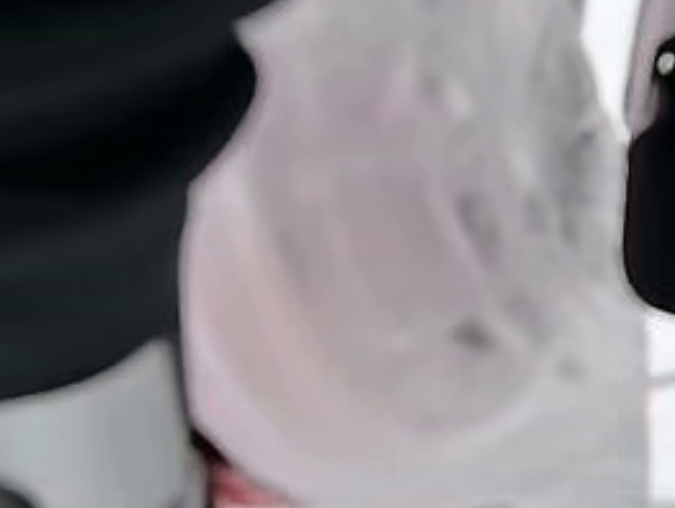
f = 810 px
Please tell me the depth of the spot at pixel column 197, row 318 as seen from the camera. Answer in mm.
I'd say 87 millimetres.
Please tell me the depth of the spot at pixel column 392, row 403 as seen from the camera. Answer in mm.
I'd say 91 millimetres.
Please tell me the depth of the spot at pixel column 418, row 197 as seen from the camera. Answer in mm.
I'd say 86 millimetres.
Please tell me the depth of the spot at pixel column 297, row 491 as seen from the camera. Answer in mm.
I'd say 98 millimetres.
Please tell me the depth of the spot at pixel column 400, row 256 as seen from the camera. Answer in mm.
I'd say 86 millimetres.
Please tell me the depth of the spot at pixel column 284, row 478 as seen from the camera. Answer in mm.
I'd say 95 millimetres.
